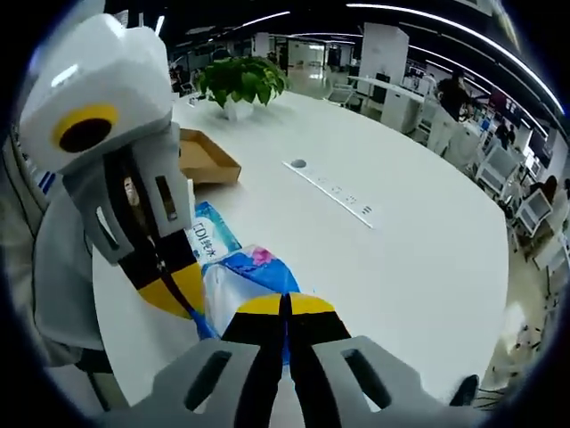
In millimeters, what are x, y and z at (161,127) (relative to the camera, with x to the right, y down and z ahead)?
(-63, -42, 74)

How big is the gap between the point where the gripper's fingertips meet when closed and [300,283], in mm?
151

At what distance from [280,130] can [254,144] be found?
0.133 m

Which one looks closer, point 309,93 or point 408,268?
point 408,268

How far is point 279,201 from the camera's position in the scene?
0.385 meters

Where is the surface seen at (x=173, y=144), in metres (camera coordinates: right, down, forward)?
(-0.062, -0.037, 0.086)

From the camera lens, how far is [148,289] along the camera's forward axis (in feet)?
0.282

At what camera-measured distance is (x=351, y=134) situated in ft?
2.054

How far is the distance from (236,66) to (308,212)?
59.1 cm

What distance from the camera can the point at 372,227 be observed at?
33.8cm

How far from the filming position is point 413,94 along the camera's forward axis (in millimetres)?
2155

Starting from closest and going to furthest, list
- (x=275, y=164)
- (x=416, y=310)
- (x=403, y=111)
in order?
(x=416, y=310) → (x=275, y=164) → (x=403, y=111)

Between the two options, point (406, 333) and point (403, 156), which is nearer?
point (406, 333)

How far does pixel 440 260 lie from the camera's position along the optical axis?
0.276m

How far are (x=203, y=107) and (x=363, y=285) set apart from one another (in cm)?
118.4

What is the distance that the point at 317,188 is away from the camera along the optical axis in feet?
1.354

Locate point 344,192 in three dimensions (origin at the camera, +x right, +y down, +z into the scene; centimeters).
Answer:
(13.0, -4.2, 40.6)

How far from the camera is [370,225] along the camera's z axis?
34.3 cm

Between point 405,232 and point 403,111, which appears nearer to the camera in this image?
point 405,232

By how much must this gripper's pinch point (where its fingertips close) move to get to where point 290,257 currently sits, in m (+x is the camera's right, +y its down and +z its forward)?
(-0.003, 0.019, 0.171)

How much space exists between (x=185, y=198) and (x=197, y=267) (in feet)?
0.142

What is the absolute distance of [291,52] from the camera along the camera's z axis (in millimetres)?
4531

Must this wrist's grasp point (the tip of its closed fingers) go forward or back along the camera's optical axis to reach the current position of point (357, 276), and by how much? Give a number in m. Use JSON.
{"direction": "forward", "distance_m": 0.144}

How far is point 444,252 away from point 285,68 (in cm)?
686.6

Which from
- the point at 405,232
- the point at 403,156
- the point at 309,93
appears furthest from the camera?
the point at 309,93

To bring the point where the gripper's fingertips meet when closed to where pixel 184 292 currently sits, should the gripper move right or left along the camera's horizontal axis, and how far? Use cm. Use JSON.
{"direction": "left", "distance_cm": 7.6}

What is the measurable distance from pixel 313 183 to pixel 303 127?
33.7cm
